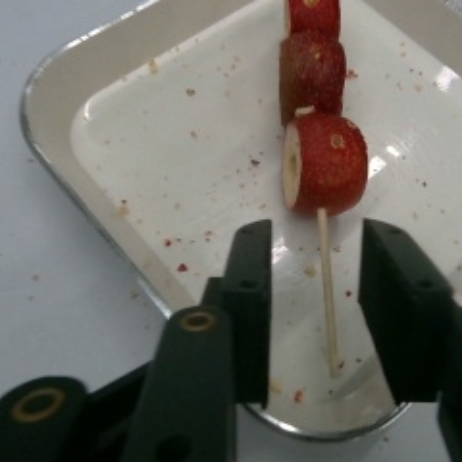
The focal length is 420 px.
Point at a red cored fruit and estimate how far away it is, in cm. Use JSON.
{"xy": [310, 52], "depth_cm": 13.0}
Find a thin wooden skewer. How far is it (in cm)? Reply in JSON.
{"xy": [320, 212], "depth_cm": 10.3}
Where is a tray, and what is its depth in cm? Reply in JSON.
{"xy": [149, 106], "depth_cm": 15.0}
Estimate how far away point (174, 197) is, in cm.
13.7
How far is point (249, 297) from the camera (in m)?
0.072
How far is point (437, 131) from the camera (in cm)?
15.4
